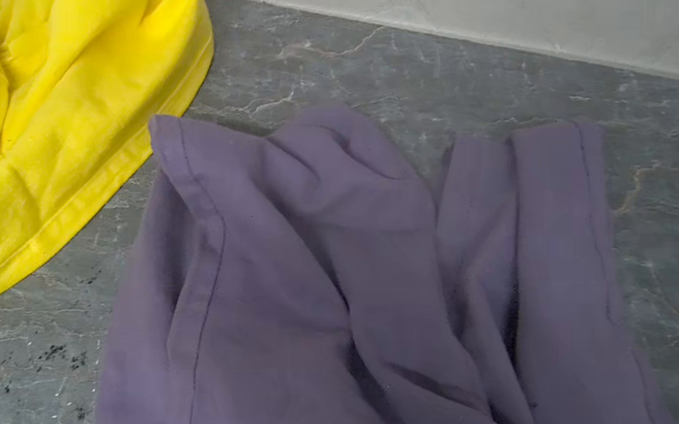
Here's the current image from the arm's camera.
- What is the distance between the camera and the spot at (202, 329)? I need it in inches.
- 11.1 inches
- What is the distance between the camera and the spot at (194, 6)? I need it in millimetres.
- 397 millimetres
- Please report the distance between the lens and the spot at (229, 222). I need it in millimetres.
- 306 millimetres
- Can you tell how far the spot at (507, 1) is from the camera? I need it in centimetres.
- 47.0 centimetres
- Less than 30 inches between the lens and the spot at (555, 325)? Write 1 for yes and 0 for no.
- 1
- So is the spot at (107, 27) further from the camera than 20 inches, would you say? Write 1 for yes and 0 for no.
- 0
